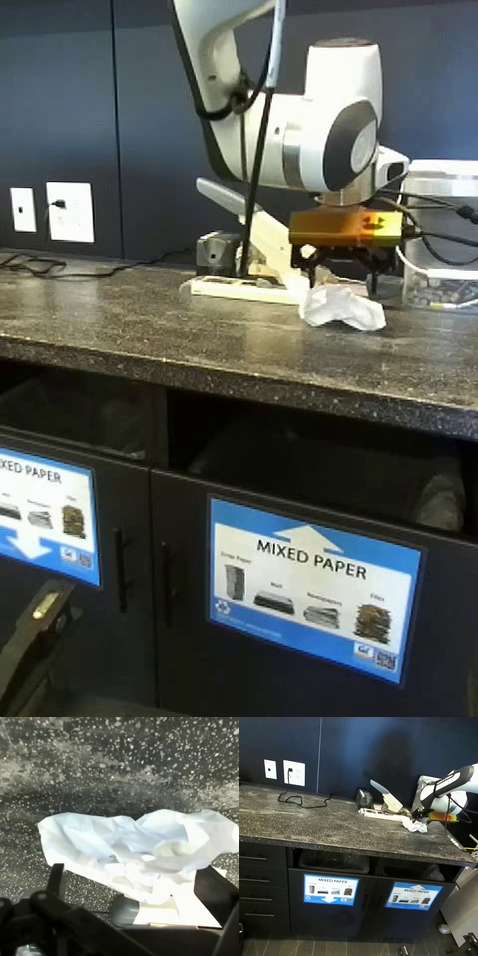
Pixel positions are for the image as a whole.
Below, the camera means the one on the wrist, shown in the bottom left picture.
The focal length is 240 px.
How far is the spot at (30, 786) from where the picture was taken in mm? Return JSON. -> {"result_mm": 177}
How far back from the lens is the spot at (35, 835) in mm? Return JSON. -> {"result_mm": 213}
Estimate how far from the lens the spot at (121, 924) is. Report lengths in mm. Return JSON. -> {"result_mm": 300}
What's the range from the camera to the spot at (100, 848) in mm? Return JSON. -> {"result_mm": 177}
Give an estimate of the distance between the spot at (56, 786) and the spot at (100, 848). Report lengths in mm. Return JSON. -> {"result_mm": 57}
Check whether the spot at (132, 943) lies at a greater depth than the spot at (236, 787). Return JSON. -> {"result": false}
